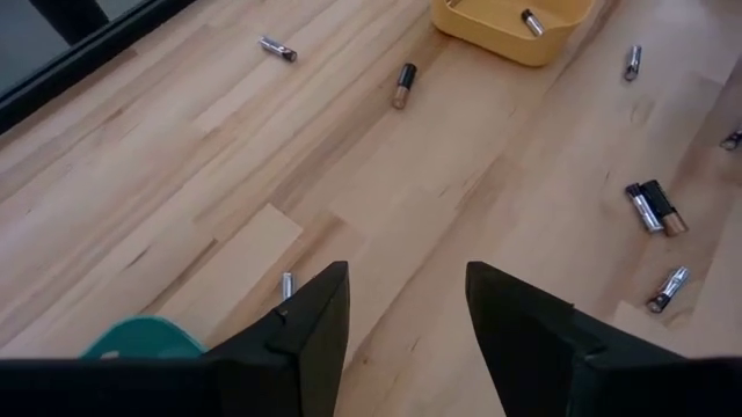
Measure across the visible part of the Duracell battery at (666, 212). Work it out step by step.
Physical size ≈ 4.6 cm
Edge pixels: (648, 182), (678, 233)
Size in the image = √((678 − 648)² + (233 − 182)²) = 59 px
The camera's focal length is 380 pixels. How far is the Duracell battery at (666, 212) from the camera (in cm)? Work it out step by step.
Distance from the camera = focal length × physical size / size in the image = 380 × 4.6 / 59 = 29.6 cm
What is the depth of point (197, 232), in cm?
30.9
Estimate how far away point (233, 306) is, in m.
0.284
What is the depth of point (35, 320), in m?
0.280
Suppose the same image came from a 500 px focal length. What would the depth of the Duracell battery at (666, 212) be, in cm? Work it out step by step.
Distance from the camera = focal length × physical size / size in the image = 500 × 4.6 / 59 = 39.0 cm
